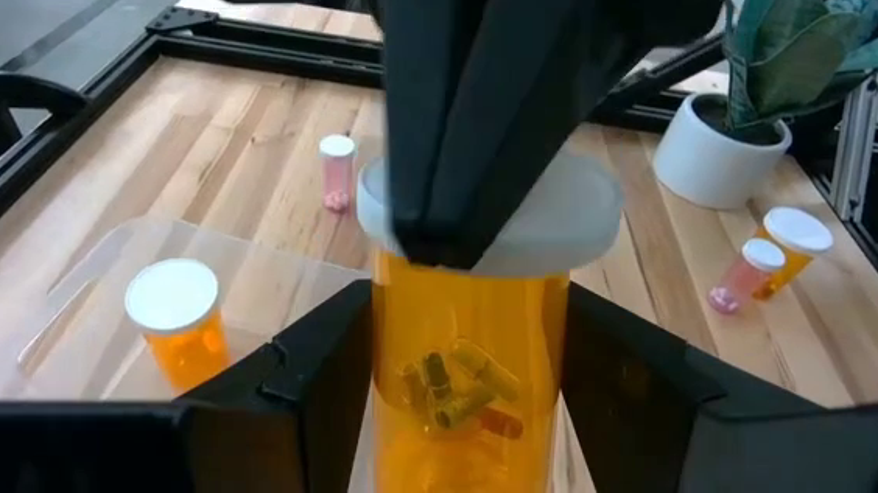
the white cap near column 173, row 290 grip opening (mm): 45
